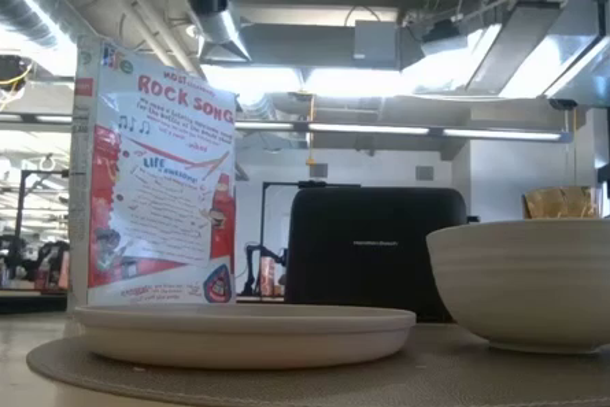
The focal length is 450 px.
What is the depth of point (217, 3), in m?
0.475
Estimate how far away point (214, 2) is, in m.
0.475
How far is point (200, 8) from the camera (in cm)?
45.1
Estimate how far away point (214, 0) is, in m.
0.473
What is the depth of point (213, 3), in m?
0.471
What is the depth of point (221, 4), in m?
0.479
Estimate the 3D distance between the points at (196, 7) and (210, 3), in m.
0.023
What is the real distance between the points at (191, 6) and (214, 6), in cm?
2.6
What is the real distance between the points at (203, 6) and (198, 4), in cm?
0.6
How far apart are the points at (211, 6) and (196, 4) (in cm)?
2.2
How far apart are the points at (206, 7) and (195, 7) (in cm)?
1.2
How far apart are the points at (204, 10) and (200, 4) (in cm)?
0.6
